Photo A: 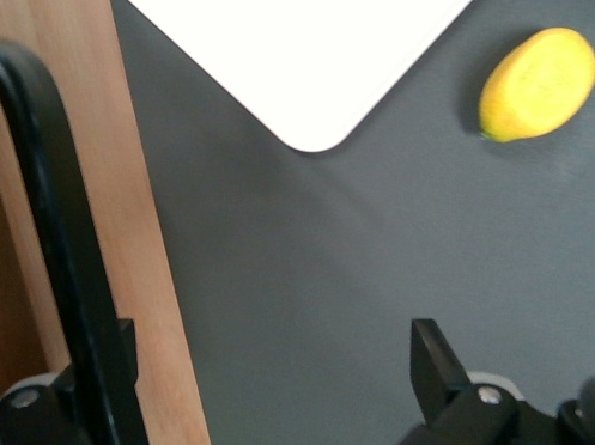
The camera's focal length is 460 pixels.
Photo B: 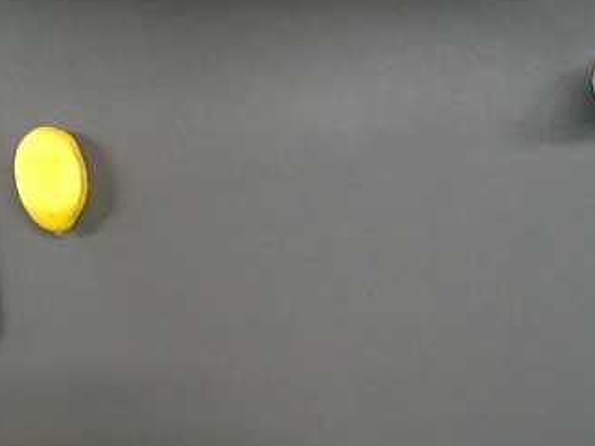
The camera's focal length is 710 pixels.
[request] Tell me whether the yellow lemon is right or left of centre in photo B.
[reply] left
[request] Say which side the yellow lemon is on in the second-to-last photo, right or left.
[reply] right
